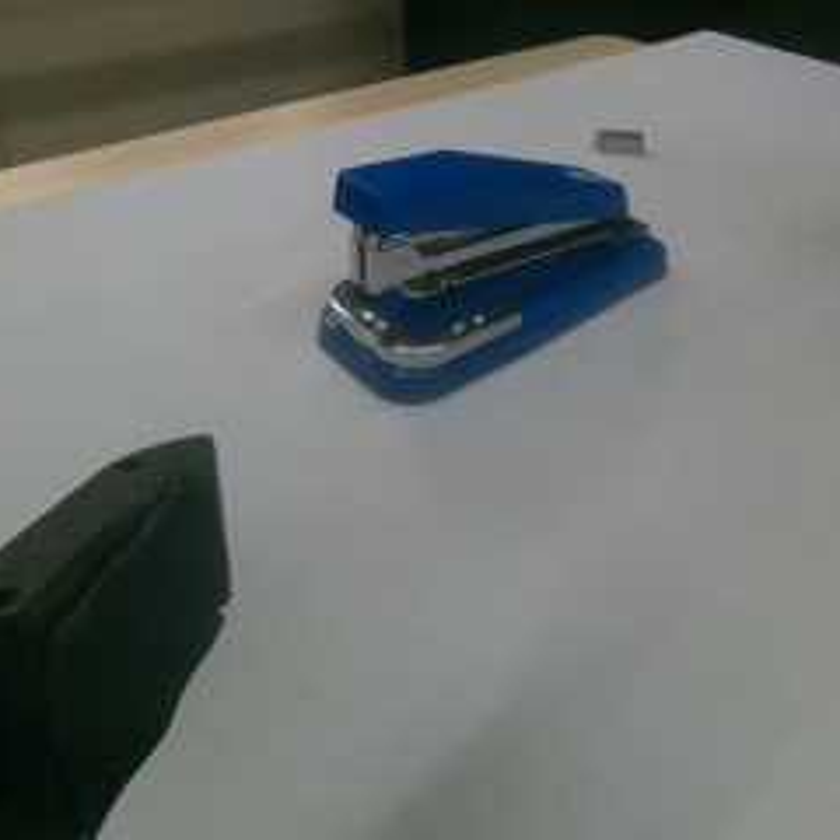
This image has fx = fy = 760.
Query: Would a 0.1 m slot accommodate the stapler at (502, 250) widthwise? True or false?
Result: True.
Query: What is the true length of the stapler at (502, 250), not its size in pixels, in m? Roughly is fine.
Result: Roughly 0.11 m at its longest.
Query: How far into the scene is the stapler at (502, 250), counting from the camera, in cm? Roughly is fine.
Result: 25 cm, roughly.
